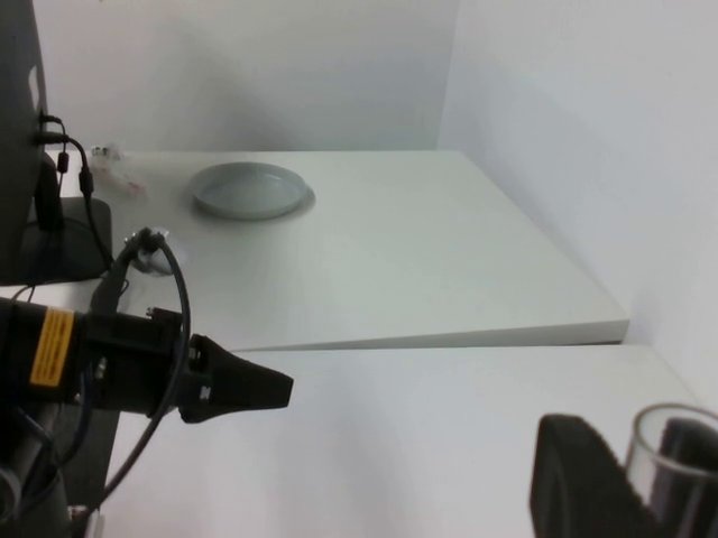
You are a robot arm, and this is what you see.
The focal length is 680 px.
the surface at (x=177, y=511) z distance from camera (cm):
60.5
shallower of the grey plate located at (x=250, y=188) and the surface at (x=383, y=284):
surface at (x=383, y=284)
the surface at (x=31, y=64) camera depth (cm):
95.7
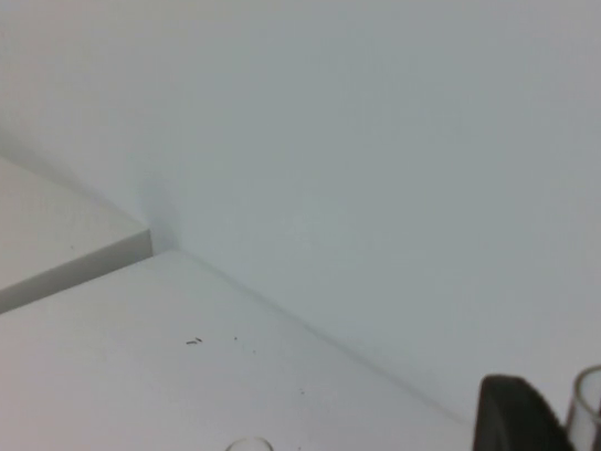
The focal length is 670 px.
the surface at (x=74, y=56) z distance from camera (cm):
72.1
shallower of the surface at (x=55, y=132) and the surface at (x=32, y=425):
surface at (x=32, y=425)
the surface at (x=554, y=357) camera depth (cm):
40.3
